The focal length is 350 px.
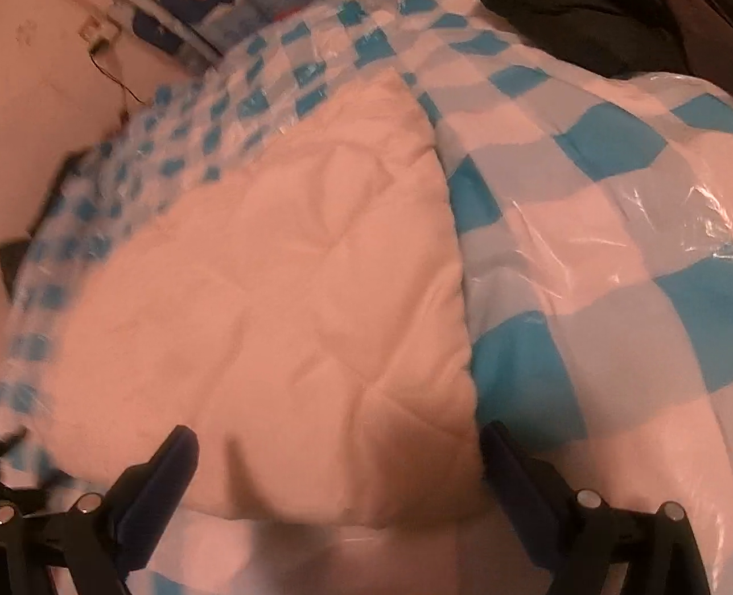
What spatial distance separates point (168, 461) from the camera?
81mm

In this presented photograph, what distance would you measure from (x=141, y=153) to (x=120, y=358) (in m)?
0.68

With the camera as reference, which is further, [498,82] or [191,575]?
[498,82]

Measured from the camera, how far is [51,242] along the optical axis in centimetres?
53.4

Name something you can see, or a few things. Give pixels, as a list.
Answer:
- checked cover [649,292]
- cable [101,46]

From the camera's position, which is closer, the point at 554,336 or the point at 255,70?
the point at 554,336

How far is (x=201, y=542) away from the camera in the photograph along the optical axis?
0.14m

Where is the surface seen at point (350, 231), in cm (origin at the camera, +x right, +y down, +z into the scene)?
(-0.7, -2.9, 15.2)

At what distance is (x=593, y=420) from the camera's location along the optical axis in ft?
0.32

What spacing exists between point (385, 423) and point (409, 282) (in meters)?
0.05

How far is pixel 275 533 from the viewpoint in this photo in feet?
0.43

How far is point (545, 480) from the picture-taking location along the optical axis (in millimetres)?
72

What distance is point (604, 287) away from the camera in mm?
119

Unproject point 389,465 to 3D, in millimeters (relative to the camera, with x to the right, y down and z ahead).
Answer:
(8, 55, 106)

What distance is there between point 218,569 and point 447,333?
0.16m

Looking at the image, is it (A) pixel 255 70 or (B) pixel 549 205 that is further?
(A) pixel 255 70

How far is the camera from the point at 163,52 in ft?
2.36
